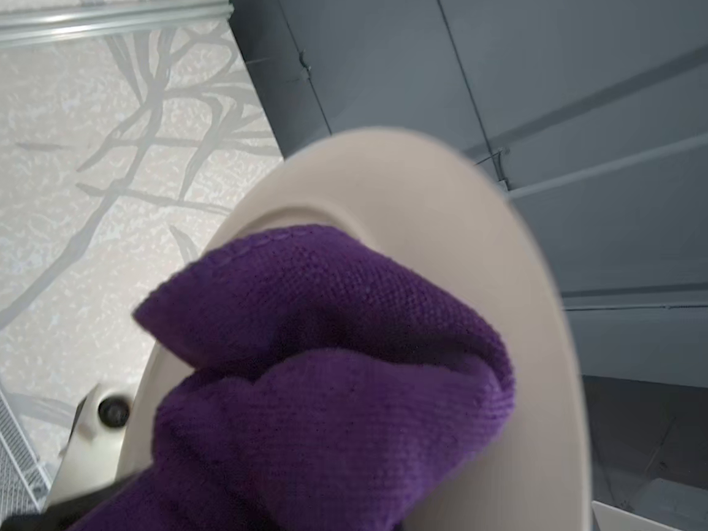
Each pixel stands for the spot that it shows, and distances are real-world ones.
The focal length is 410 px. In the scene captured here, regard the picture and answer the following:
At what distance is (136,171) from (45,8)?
0.25 meters

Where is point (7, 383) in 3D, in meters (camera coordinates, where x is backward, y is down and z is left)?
(-0.565, 0.154, 0.485)

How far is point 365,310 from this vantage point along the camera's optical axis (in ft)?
0.29

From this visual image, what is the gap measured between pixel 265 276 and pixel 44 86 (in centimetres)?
74.3

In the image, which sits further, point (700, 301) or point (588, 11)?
point (588, 11)

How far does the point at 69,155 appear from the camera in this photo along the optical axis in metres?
0.63

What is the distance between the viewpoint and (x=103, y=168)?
65.3 cm

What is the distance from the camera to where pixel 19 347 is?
0.57m

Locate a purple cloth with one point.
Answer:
[316, 378]

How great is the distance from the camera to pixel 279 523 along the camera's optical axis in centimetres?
7.0

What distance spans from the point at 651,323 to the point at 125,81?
2232mm

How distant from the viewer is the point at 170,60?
0.73 m

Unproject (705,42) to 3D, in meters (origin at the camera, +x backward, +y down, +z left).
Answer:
(-1.727, -0.866, -1.456)

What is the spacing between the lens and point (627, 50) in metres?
1.95

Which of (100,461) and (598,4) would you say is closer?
(100,461)

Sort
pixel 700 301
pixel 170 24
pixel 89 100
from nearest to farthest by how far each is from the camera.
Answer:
1. pixel 89 100
2. pixel 170 24
3. pixel 700 301

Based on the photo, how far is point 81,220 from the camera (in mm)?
629

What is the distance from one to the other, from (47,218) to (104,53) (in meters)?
0.27
